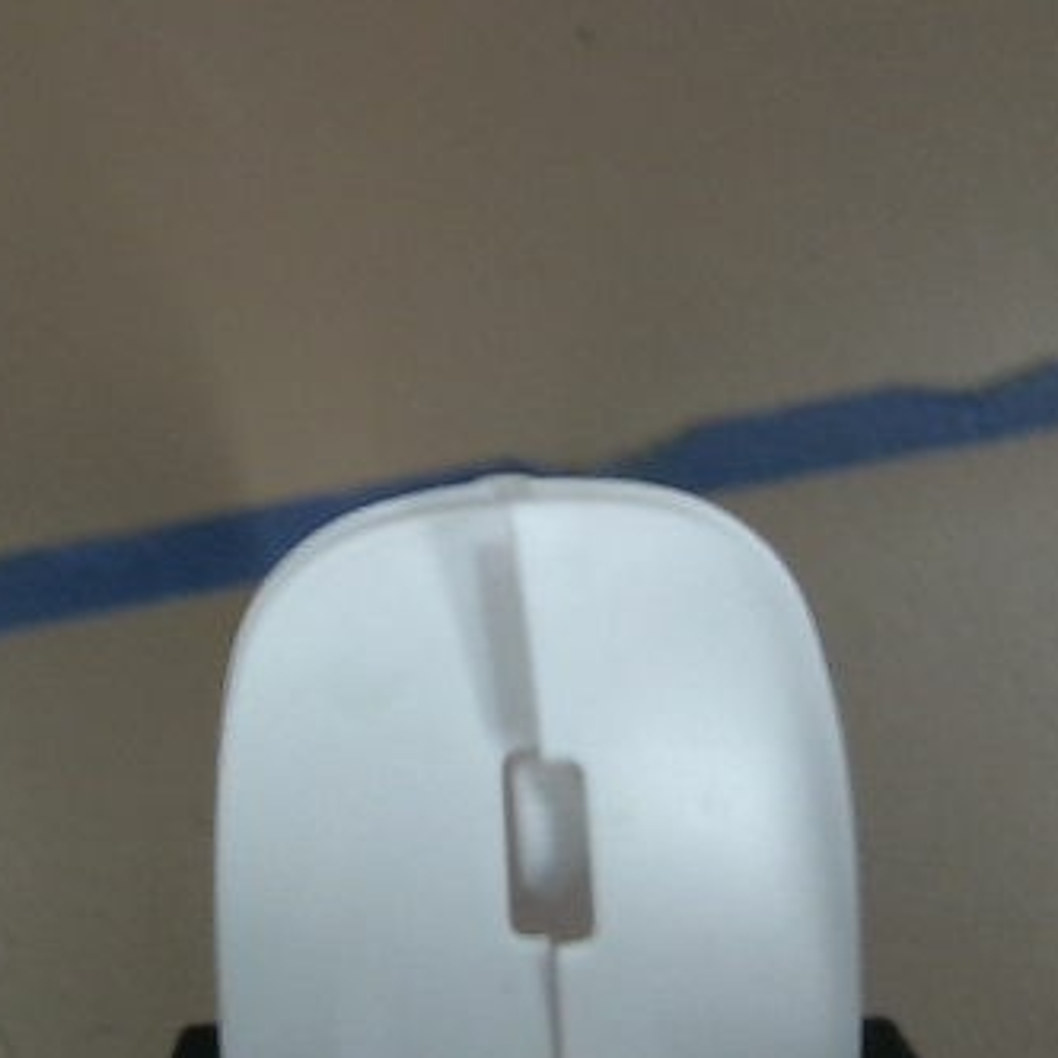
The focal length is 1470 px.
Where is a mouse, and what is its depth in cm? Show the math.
Position in the image: (540, 999)
Endpoints: (218, 901), (855, 901)
Apparent size = 855 - 218 = 637 px
Actual size ≈ 5.6 cm
Distance = focal length · actual size / apparent size = 1470 · 5.6 / 637 = 12.9 cm
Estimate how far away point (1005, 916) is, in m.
0.216
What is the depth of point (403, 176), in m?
0.191
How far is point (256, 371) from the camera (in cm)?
19.2
